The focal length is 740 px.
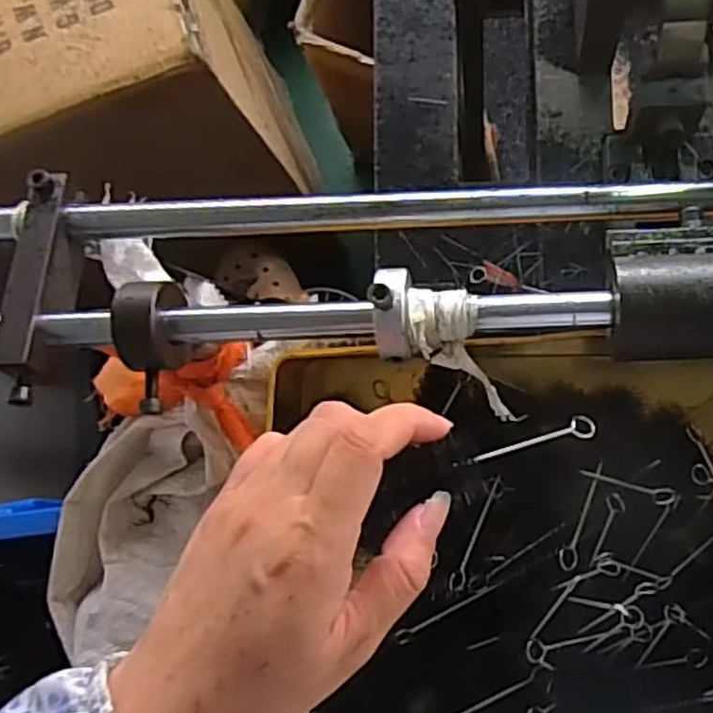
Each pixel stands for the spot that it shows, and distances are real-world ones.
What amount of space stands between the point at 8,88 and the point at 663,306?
1.750 feet

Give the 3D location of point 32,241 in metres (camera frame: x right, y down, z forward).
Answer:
(-0.134, -0.048, 0.349)

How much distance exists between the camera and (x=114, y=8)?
0.61 metres

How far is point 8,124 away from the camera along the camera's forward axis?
61.6 centimetres

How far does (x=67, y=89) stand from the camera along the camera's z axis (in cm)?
60.7

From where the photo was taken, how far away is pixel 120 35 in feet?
1.99

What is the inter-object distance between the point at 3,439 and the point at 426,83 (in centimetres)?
70.7

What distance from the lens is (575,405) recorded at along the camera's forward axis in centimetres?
35.9

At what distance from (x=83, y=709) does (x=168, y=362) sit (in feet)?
0.47

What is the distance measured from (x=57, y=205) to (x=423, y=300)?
171 millimetres

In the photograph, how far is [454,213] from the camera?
0.33 meters

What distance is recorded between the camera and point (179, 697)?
0.22 m

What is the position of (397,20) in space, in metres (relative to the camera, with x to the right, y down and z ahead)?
(0.029, -0.200, 0.453)

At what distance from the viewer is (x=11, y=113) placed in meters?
0.61

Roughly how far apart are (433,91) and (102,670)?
34.8 centimetres

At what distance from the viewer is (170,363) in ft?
1.10

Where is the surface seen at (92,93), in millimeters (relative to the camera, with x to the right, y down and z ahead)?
(-189, -195, 607)
